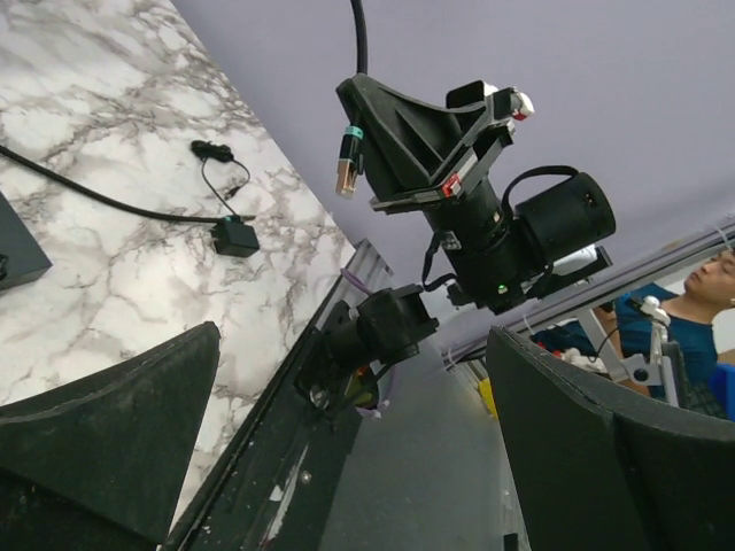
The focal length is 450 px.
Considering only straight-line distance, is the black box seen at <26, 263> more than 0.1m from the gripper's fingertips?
Yes.

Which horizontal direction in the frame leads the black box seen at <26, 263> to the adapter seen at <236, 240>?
Right.

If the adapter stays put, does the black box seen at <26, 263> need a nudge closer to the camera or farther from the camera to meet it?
Farther.

